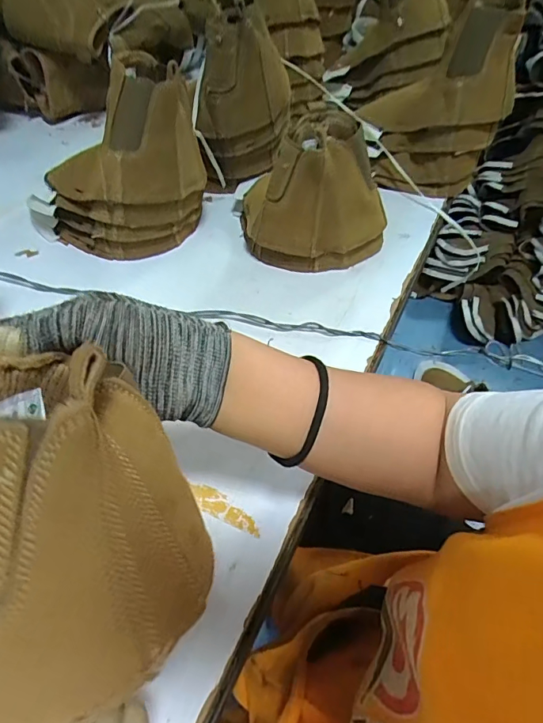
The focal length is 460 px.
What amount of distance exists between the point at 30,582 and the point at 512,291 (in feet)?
5.929

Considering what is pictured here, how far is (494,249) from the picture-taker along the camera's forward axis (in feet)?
5.524

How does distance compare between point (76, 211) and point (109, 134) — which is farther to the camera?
point (76, 211)

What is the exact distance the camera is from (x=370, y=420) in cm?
31.3

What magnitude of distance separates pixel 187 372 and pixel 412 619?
19.9cm

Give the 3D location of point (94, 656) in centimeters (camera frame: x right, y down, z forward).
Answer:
(-7.0, 11.7, 18.3)

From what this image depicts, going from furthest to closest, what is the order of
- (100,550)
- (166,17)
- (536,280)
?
(536,280)
(166,17)
(100,550)

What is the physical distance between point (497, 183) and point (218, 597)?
5.800 ft

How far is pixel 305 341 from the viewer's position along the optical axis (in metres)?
0.515

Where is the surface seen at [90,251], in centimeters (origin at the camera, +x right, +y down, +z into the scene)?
(-24.3, -14.7, 61.9)

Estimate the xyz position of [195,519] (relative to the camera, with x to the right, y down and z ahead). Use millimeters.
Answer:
(-43, 89, 261)

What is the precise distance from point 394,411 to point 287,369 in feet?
0.277

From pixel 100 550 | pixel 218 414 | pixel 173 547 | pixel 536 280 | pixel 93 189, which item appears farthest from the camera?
pixel 536 280

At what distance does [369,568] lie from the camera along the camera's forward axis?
50.5cm

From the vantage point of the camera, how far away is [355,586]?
0.503m

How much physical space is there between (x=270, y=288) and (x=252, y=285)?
23 mm

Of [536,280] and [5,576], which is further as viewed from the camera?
[536,280]

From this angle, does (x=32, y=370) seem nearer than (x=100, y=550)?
No

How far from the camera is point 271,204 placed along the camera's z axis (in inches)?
21.49

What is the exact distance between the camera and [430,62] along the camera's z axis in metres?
0.819

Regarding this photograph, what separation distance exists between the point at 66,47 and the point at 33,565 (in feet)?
3.103

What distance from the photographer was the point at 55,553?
0.579ft

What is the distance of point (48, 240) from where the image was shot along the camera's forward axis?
2.086 feet
